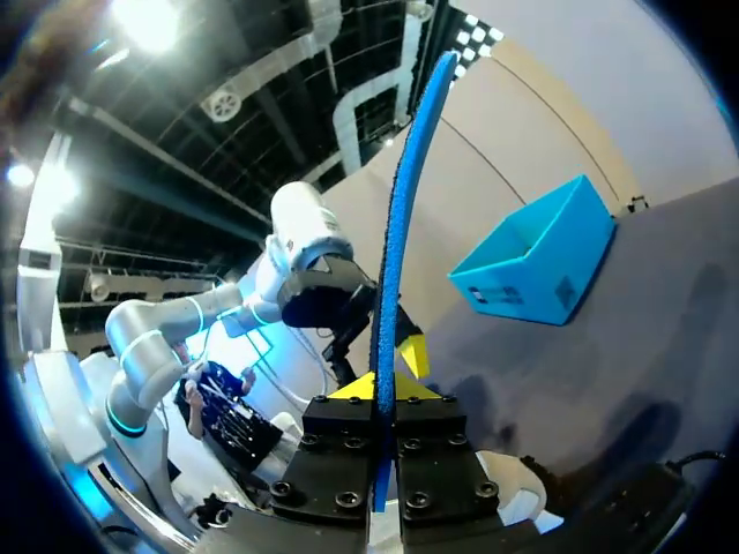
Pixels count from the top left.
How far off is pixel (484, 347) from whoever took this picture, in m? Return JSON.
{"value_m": 0.487}
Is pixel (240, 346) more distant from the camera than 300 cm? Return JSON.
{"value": false}
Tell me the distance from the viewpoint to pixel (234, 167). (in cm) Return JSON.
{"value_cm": 394.1}
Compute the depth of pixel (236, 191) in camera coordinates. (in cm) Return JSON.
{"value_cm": 441.7}
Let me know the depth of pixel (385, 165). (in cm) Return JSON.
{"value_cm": 194.2}
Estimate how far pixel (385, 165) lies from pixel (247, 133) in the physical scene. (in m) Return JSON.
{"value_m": 3.629}
